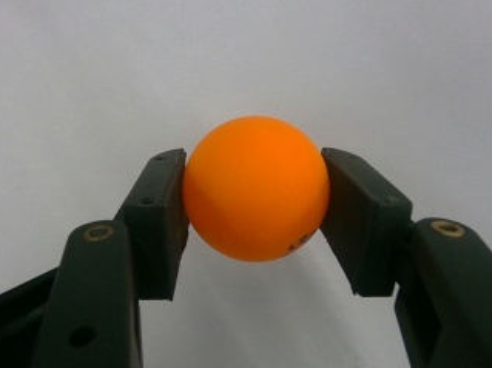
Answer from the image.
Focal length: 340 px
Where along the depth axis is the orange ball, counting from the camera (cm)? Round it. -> 9 cm
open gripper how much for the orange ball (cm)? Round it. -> 4 cm
